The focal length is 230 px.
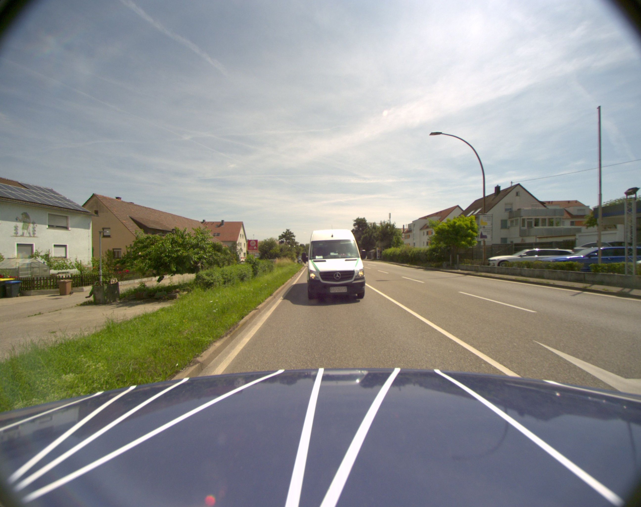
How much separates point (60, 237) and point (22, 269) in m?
7.44

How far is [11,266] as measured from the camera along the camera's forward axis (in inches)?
613

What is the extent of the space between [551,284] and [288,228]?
5091 centimetres

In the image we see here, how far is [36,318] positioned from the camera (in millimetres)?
8764

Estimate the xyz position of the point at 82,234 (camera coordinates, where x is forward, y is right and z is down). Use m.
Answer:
(23.07, -24.48, -2.22)

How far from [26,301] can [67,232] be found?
12.6 m

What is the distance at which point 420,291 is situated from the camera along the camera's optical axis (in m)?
9.59

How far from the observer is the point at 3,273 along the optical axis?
600 inches

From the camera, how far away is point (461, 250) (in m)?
20.0

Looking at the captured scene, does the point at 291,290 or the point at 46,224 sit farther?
the point at 46,224

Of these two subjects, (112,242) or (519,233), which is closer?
(112,242)

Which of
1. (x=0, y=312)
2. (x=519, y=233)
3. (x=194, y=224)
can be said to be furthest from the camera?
(x=194, y=224)

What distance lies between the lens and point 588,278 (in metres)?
8.98

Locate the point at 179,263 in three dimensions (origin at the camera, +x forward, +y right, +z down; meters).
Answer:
(11.07, -7.02, 0.35)

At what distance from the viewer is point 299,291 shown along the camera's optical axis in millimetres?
10256

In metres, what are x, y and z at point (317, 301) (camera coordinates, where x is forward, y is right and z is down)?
(8.05, -0.14, 1.61)

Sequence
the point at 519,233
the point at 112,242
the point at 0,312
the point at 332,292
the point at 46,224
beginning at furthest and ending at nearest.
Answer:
the point at 519,233 > the point at 112,242 > the point at 46,224 > the point at 0,312 > the point at 332,292

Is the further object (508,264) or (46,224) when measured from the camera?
(46,224)

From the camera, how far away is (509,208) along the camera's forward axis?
35.0 m

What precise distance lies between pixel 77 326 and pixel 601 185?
66.4ft

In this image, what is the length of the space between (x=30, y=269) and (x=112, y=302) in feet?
37.7

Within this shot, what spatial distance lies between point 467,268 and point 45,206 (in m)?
35.4

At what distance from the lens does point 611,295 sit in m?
7.29
